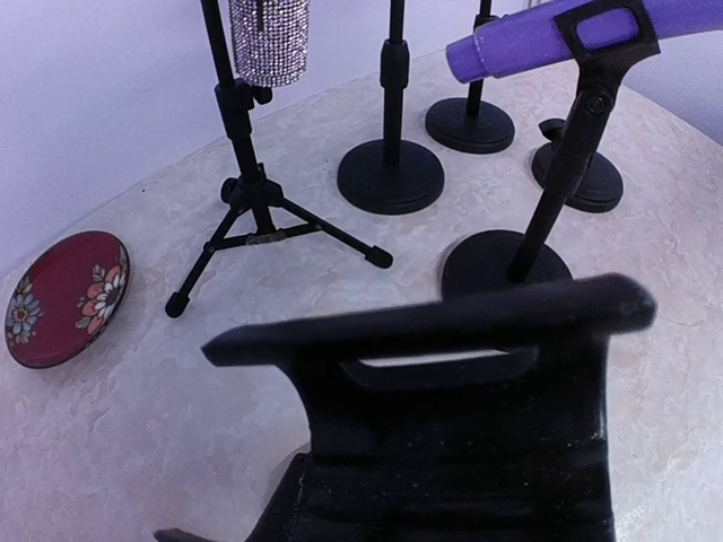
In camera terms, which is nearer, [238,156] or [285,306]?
[238,156]

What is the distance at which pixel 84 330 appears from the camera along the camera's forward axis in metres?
0.29

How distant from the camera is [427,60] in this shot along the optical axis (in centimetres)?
59.9

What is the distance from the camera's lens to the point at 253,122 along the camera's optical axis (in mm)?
490

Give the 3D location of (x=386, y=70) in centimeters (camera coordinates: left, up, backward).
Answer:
(-2.0, 16.6, -30.2)

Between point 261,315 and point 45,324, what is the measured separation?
0.740ft

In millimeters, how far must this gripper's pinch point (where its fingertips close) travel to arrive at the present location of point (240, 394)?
200

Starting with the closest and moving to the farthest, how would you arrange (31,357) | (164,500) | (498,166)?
(164,500), (31,357), (498,166)

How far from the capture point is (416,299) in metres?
0.32

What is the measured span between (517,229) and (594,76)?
20.9cm

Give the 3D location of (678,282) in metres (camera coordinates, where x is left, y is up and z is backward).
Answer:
(-0.316, -0.011, -0.313)

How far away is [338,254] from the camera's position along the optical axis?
0.35 meters

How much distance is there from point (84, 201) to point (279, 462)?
1.221 feet

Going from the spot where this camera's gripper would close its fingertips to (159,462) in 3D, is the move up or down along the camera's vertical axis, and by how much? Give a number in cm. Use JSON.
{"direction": "down", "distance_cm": 8.5}

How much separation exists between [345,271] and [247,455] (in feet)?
0.55

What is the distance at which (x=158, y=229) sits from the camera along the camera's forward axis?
37.6 centimetres

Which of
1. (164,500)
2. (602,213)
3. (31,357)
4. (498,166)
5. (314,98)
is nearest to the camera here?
(164,500)

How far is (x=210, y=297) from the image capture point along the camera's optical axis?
1.059 ft

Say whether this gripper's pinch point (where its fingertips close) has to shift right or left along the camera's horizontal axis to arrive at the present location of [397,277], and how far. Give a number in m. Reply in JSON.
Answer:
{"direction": "right", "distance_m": 0.027}

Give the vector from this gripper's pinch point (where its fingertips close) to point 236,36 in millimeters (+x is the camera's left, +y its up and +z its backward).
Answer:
(60, 160, -62)

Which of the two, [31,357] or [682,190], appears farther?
[682,190]

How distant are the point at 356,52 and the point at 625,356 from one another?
0.51 meters

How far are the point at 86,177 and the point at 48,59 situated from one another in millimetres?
148

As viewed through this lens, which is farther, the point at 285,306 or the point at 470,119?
the point at 470,119

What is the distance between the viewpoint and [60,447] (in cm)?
23.5

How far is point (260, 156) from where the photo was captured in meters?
0.44

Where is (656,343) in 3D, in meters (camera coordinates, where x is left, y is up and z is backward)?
(-0.254, -0.062, -0.276)
